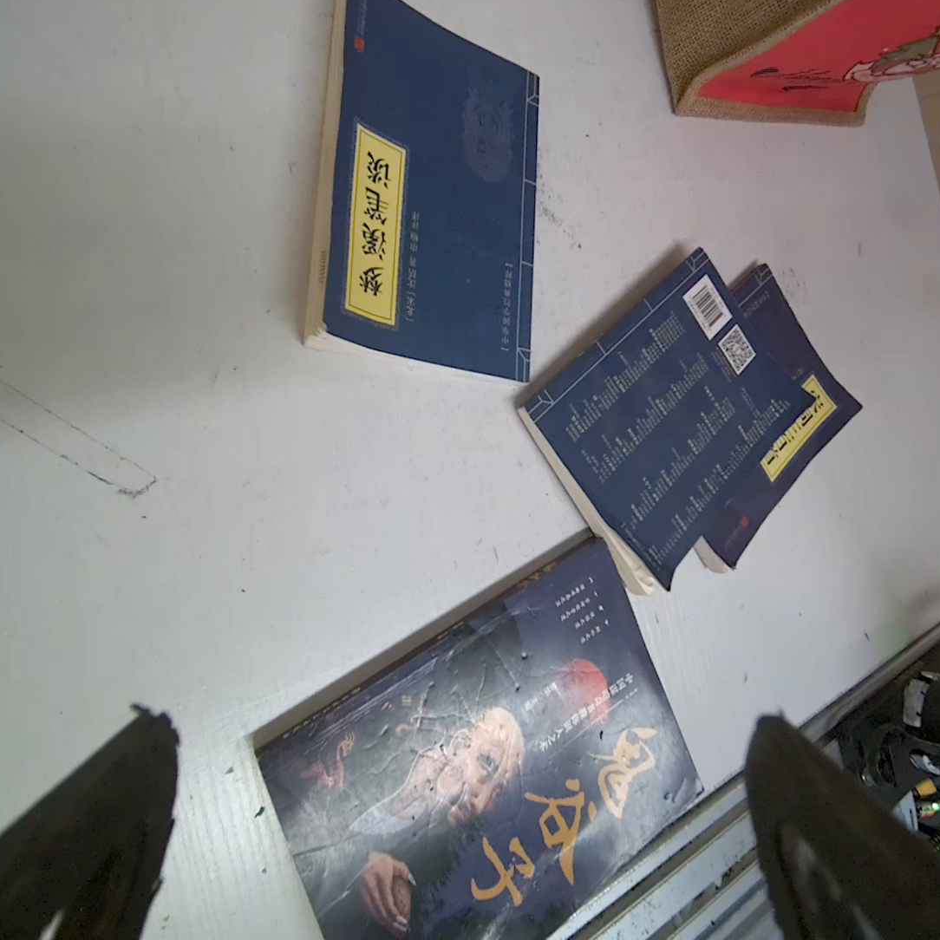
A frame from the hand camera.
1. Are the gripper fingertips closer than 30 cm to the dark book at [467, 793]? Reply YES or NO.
YES.
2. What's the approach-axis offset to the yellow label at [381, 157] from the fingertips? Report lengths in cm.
26.4 cm.
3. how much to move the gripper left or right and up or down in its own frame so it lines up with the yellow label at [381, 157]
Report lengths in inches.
Left: 1.7 in / up: 2.5 in.
